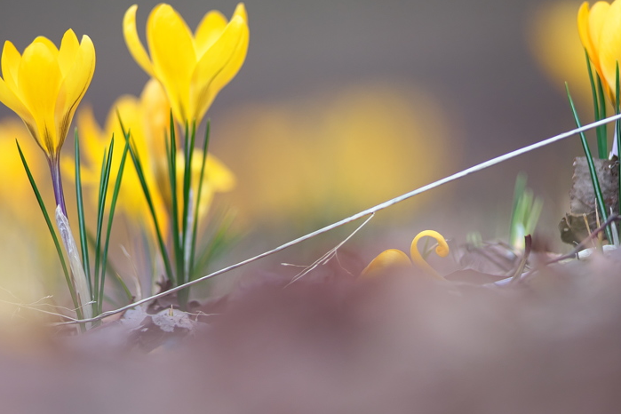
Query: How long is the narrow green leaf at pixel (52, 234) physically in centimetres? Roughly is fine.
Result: 6
